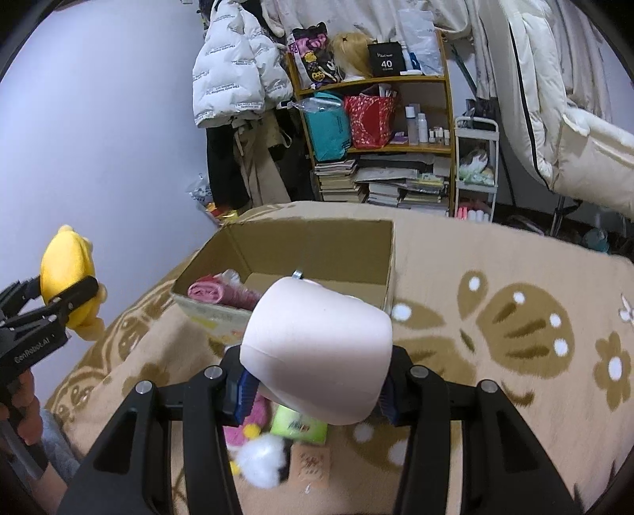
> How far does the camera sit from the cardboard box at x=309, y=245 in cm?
33 cm
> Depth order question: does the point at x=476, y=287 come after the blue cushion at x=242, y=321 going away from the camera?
no blue cushion in this image
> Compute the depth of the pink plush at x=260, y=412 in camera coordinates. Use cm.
21 cm
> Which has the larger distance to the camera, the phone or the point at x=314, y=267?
not in view
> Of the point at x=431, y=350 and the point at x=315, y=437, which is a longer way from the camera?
the point at x=431, y=350
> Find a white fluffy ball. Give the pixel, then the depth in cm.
x=262, y=460, 16 cm
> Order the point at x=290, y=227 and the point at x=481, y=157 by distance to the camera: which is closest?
the point at x=290, y=227
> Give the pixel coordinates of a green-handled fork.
not found
